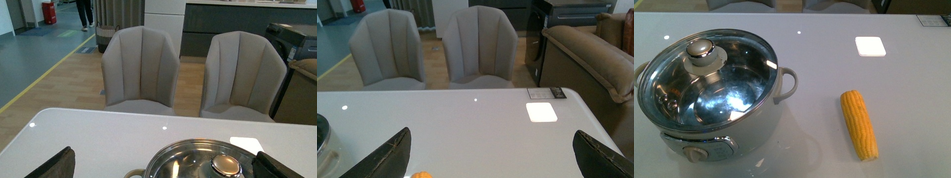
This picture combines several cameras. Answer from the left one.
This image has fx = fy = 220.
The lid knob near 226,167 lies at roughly 31 cm from the camera.
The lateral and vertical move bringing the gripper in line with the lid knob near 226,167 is 11 cm to the right and 16 cm down.
